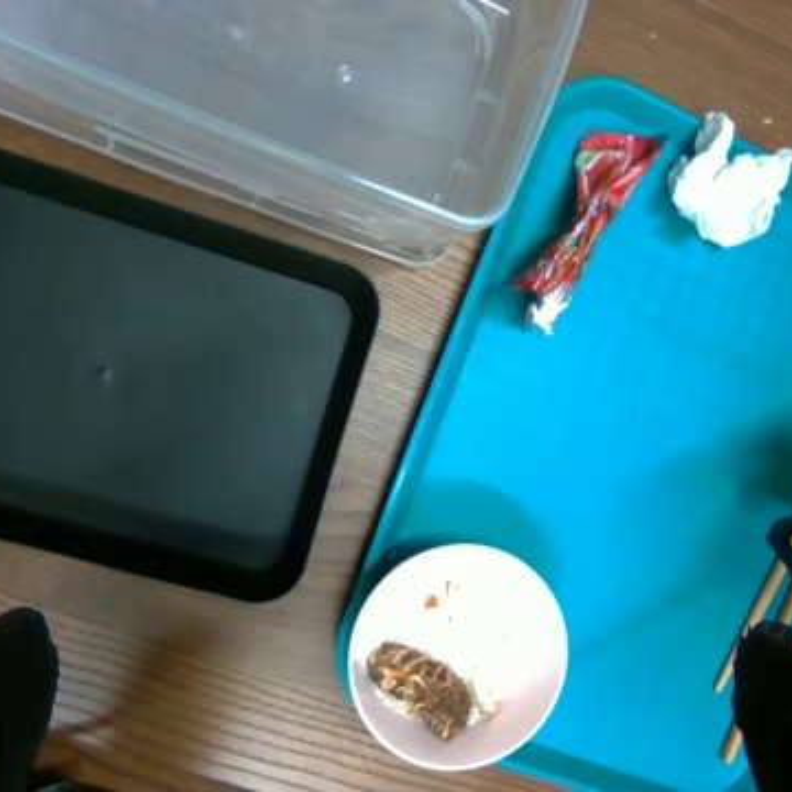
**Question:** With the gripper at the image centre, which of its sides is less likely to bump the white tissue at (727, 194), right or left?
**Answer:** left

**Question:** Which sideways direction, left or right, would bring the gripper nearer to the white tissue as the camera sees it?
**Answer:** right

